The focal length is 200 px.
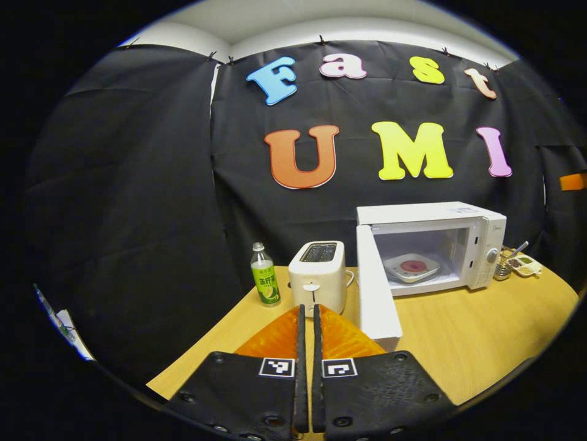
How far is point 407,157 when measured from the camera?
670mm

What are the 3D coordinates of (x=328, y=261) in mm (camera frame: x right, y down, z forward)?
(79, 106, 433)

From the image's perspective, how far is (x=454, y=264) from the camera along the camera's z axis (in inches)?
16.32

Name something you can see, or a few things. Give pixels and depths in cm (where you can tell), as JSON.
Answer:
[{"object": "wooden table", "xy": [478, 343]}, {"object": "pale plate", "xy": [395, 272], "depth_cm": 49.0}]

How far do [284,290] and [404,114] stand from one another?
0.916m

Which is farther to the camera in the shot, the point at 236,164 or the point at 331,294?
the point at 236,164

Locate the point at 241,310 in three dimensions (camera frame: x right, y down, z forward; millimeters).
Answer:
(-152, 283, 483)

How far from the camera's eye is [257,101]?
72.2 cm

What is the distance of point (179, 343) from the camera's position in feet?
1.928

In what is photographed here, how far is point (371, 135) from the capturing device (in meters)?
0.686

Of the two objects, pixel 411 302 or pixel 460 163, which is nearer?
pixel 411 302

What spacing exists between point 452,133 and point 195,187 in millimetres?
1136

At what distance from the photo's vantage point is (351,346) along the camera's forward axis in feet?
0.263

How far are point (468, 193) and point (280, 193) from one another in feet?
2.754

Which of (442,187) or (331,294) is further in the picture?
(442,187)

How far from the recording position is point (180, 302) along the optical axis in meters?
0.640

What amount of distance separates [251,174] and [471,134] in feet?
3.410

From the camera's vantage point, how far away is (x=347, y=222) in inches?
29.77
